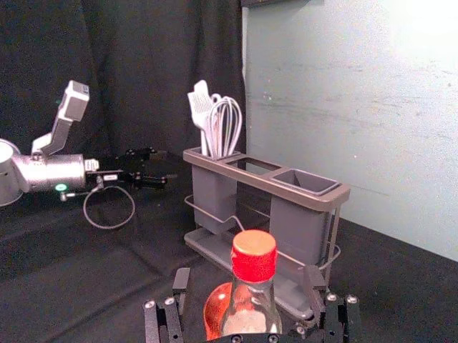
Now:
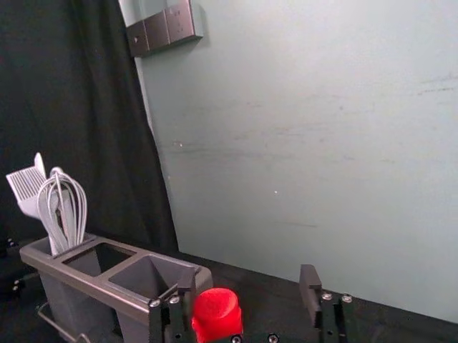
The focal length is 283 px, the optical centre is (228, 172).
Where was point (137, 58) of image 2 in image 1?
[244, 8]
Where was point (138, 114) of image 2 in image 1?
[235, 63]
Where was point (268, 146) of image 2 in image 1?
[360, 111]
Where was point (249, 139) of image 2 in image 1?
[341, 102]
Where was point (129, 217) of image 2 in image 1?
hidden
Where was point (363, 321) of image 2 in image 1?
[436, 267]
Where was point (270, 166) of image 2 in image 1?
[356, 132]
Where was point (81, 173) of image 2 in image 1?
[178, 108]
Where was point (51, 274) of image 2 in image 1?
[216, 170]
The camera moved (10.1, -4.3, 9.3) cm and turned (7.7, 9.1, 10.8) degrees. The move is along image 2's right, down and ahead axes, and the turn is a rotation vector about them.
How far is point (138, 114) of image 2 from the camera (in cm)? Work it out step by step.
Match in image 1: (235, 63)
Lens distortion: small
Corrected for the turn = (235, 63) rotated by (-7.7, -9.1, -10.8) degrees = (174, 108)
Parallax in x = 174 - 138 = 36 px
Pixels from centre = 174 - 228 = -54 px
Depth = (focal length * move right - pixels from centre * move ahead) / parallax = (283 * 10.1 - (-54) * 9.3) / 36 = (2858.3 - (-502.2)) / 36 = 3360.5 / 36 = 93.3 cm
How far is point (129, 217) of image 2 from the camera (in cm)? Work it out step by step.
Match in image 1: hidden, so can't triangulate
Estimated depth ≈ 98.5 cm
